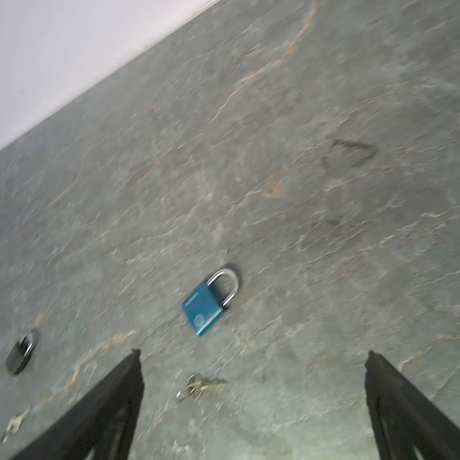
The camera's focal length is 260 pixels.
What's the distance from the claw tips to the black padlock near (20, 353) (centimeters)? 42.7 centimeters away.
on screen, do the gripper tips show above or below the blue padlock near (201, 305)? In the picture, the gripper tips are below the blue padlock near (201, 305).
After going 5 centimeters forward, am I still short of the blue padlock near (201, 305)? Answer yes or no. Yes
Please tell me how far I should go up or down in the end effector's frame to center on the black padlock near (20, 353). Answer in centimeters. Go 22.3 centimeters down.
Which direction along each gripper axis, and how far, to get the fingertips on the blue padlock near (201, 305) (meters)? It's 0.048 meters left, 0.094 meters down and 0.129 meters forward.
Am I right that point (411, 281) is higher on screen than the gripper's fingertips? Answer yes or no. Yes.
